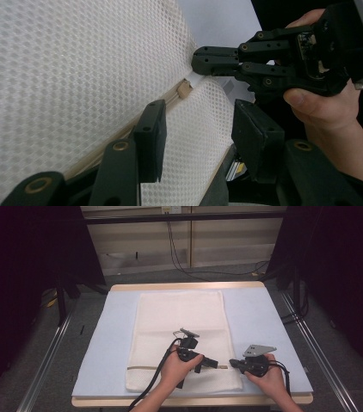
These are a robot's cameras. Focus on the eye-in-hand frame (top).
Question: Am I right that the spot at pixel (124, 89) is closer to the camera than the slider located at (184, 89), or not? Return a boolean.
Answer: true

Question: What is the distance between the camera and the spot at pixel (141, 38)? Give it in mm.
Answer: 143mm

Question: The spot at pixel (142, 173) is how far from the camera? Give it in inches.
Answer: 2.9in

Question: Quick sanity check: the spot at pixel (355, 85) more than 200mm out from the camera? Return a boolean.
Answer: false

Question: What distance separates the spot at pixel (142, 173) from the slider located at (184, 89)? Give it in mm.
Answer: 96mm

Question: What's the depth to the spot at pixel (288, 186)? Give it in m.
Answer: 0.067m

